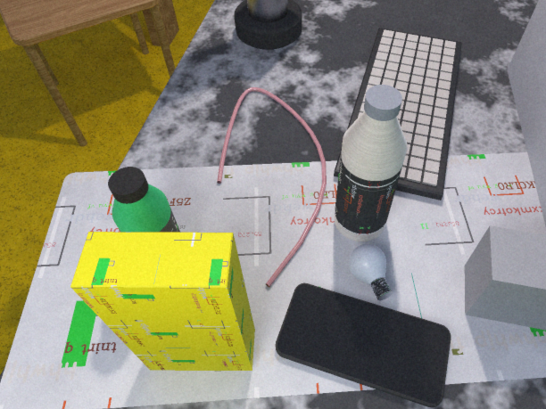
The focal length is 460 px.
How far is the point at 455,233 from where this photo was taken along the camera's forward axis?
0.504 metres

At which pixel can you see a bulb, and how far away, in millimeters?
(370,269), 450 millimeters

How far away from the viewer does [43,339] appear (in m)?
0.464

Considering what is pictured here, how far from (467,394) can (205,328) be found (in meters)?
0.248

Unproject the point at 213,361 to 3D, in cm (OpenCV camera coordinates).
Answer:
(-5.1, 13.6, 41.3)

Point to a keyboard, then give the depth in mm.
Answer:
(422, 103), 599 mm

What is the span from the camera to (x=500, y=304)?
418 mm

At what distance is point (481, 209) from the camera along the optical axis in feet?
1.706

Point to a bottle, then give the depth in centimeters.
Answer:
(370,166), 39.7 centimeters

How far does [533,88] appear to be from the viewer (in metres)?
0.560

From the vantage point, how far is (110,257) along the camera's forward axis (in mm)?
297

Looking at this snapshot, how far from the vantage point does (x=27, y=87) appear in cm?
188.9

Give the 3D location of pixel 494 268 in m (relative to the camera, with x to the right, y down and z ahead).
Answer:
(0.193, 0.056, 0.390)

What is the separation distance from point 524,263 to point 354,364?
0.580 feet

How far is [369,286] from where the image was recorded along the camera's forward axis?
0.475 meters

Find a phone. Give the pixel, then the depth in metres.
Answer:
[366,344], 0.434 metres

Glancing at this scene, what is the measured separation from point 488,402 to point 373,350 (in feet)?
0.359

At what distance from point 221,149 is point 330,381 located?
309mm
